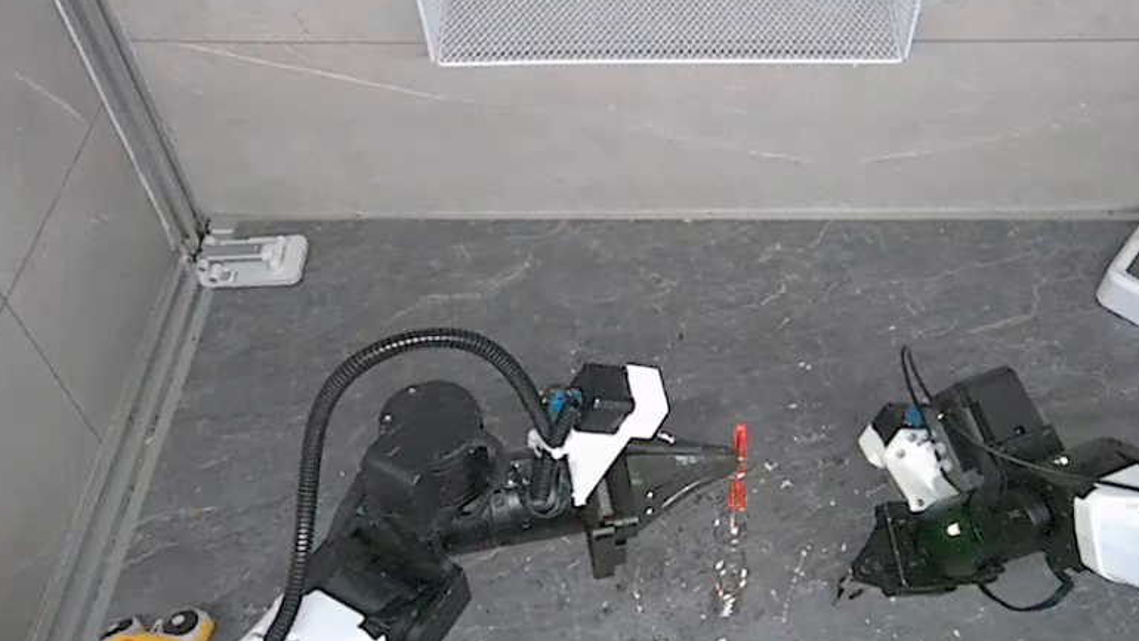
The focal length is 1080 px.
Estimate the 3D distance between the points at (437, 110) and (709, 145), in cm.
29.9
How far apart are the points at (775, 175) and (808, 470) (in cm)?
36.6
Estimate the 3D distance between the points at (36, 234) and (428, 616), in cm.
63.3
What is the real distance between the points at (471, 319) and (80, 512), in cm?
42.4
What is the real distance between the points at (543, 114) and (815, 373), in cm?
40.3
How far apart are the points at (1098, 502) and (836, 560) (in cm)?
37.0
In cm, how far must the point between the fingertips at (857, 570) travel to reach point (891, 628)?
7.2
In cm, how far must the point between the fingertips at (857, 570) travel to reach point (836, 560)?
7.3
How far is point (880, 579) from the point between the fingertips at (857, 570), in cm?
9.3
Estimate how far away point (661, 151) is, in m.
1.198
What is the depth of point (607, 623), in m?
0.928
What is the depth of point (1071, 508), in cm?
64.5
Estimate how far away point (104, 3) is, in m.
1.044
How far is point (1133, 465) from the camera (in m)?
0.654
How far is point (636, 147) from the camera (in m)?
1.195
